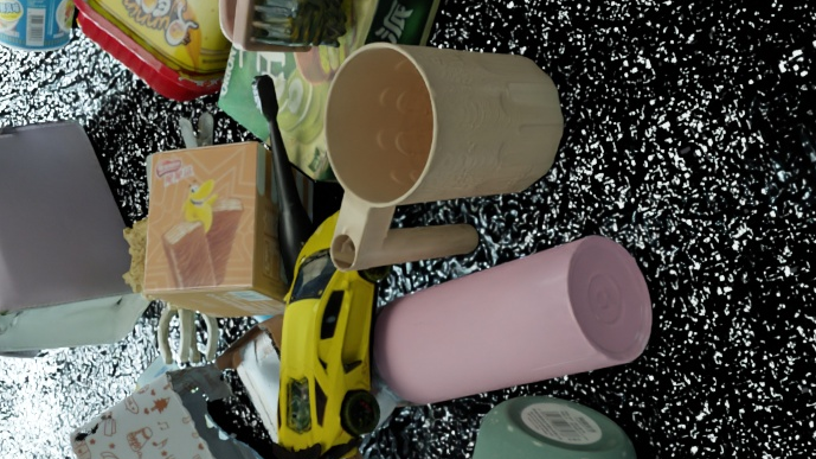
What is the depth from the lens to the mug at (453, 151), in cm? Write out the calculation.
Edge pixels: (324, 137), (562, 137)
Physical size across the line of sight ≈ 12.9 cm
Size in the image = 562 - 324 = 238 px
Focal length ≈ 1090 px
Distance from the camera = focal length * physical size / size in the image = 1090 * 12.9 / 238 = 59.1 cm
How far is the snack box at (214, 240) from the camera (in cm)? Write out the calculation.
Edge pixels: (218, 144), (218, 317)
Physical size across the line of sight ≈ 11.4 cm
Size in the image = 317 - 144 = 173 px
Distance from the camera = focal length * physical size / size in the image = 1090 * 11.4 / 173 = 71.8 cm
